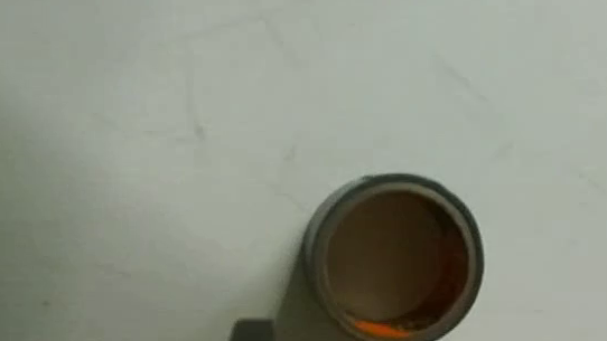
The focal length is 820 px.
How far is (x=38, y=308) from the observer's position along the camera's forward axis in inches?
9.09

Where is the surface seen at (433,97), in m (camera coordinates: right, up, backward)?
(0.038, 0.021, -0.240)

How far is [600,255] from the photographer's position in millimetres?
244

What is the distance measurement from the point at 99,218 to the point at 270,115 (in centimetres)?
5.6

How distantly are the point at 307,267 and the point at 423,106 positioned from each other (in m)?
0.06

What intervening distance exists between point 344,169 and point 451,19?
53mm

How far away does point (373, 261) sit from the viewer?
238 millimetres

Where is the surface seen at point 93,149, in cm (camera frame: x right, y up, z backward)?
(-5.8, 0.6, -23.2)

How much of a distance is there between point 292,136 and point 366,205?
29 millimetres

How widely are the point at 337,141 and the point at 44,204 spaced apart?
0.08m

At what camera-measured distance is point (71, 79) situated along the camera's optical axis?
0.23 m

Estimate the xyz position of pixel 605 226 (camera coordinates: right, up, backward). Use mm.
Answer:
(91, -17, -244)

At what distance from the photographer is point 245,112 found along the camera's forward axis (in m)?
0.24

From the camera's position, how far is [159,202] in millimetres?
234

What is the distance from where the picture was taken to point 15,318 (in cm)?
23.0

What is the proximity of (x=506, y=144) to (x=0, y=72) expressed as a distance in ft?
0.47

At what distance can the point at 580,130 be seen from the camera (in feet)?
0.80

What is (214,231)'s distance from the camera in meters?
0.23
